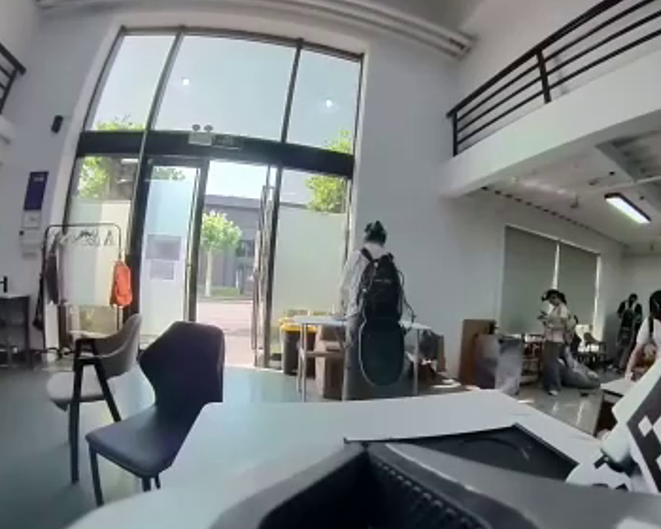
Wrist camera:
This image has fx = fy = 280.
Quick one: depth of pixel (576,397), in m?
2.62
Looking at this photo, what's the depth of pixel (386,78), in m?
3.59
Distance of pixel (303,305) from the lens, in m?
3.41
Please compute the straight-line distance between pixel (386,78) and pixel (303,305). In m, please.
3.22
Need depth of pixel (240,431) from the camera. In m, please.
0.44
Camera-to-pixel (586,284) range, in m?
4.18
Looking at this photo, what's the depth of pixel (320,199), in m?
3.54
